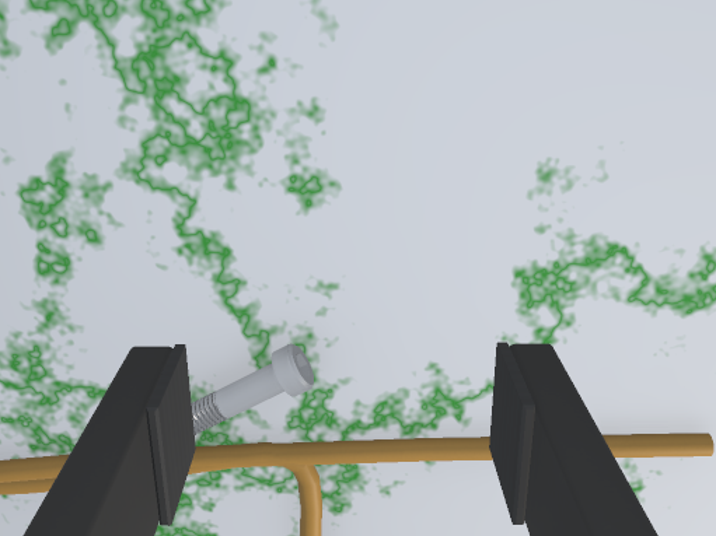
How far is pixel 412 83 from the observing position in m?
0.162

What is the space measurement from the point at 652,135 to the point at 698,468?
0.313ft

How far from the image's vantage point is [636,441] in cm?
19.3

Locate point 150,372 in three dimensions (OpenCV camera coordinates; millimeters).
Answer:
(-36, 18, 126)

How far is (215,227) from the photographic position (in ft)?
0.573

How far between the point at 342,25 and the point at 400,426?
0.341ft

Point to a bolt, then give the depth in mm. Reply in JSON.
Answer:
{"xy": [255, 388], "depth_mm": 181}

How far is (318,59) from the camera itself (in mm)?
159

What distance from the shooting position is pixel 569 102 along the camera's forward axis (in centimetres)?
16.3

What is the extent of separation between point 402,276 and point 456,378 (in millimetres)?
32

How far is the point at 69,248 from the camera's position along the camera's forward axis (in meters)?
0.177

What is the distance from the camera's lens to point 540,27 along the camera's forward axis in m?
0.157

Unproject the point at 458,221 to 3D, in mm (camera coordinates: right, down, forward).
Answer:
(24, -11, 174)

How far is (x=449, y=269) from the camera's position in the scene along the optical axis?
0.588 ft

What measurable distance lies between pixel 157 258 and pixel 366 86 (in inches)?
2.58
